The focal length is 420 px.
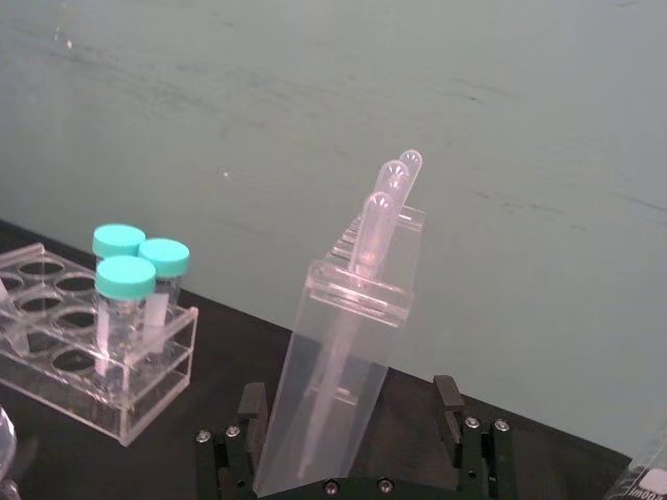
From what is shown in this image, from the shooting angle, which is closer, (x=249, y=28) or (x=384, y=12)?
(x=384, y=12)

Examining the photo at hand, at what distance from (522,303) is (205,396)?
0.493m

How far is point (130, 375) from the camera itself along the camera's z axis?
0.267 meters

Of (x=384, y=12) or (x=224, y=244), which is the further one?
(x=224, y=244)

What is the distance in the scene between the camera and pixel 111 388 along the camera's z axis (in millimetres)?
274

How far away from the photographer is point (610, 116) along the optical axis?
20.59 inches

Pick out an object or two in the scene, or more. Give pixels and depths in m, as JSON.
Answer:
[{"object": "tall rack", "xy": [355, 313], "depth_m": 0.180}]

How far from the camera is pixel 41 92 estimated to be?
0.724m

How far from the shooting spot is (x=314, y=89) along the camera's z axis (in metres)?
0.606

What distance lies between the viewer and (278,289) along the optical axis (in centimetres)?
74.5

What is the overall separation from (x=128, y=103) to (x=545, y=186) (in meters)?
0.668

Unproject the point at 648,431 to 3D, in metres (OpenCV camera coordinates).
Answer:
(0.502, 0.289, 0.655)

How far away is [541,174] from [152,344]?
1.720ft

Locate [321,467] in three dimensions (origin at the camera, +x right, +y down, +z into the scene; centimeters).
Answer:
(-0.6, 11.4, 21.6)

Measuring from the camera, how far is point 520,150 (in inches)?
22.06

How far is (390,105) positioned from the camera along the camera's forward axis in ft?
1.919

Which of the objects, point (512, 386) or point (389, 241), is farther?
point (512, 386)

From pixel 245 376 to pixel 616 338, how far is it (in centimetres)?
55.8
